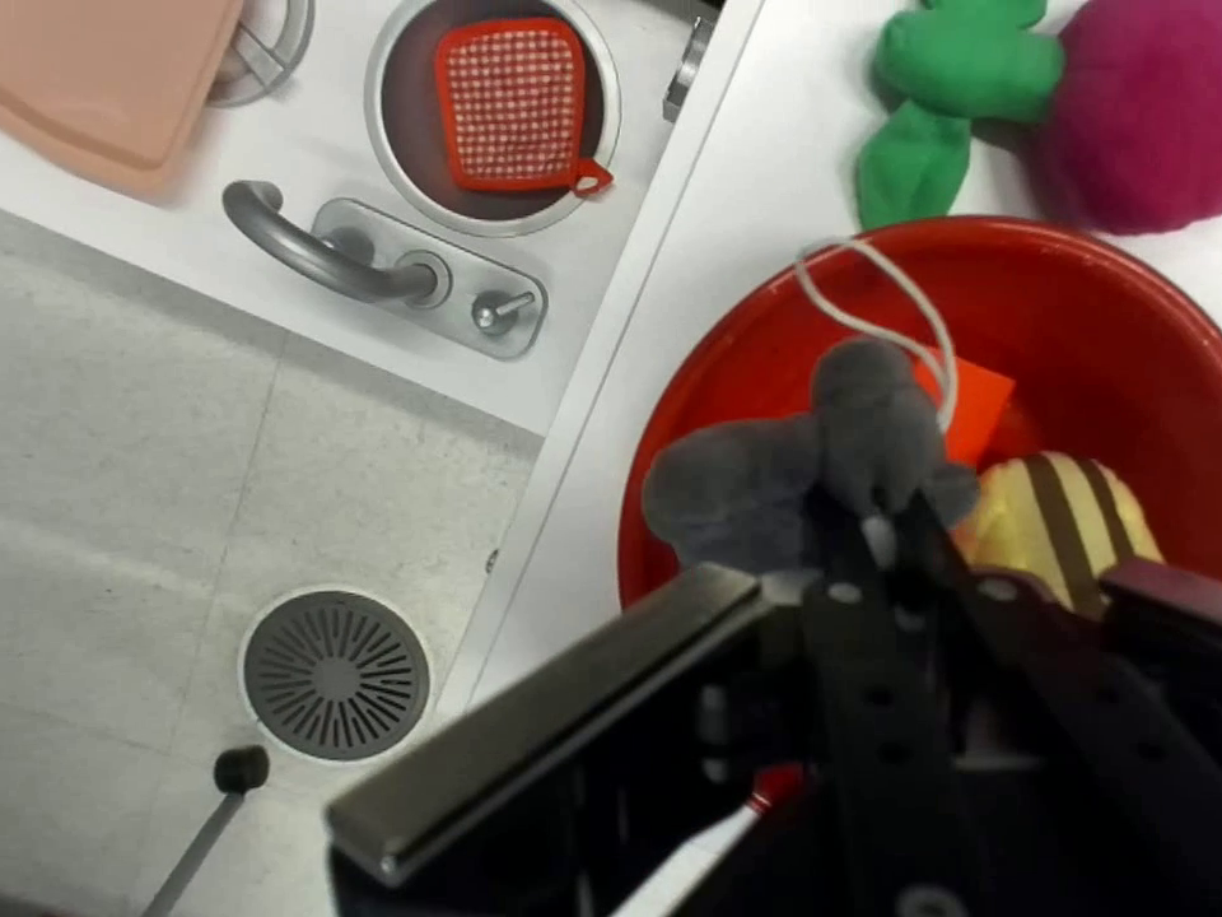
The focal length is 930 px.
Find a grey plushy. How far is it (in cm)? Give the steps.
Position in the image: (731, 479)
Endpoints: (679, 560), (935, 412)
Apparent size = sqrt((935 - 679)^2 + (560 - 412)^2) = 296 px
Physical size: about 5.3 cm
Distance from the camera = focal length * physical size / apparent size = 930 * 5.3 / 296 = 16.7 cm
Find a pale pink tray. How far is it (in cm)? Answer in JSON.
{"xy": [85, 71], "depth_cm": 56.7}
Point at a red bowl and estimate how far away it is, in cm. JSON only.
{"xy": [1138, 396], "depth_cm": 23.7}
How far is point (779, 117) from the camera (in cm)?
24.8
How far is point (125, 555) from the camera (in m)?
1.135
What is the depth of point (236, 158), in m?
0.604
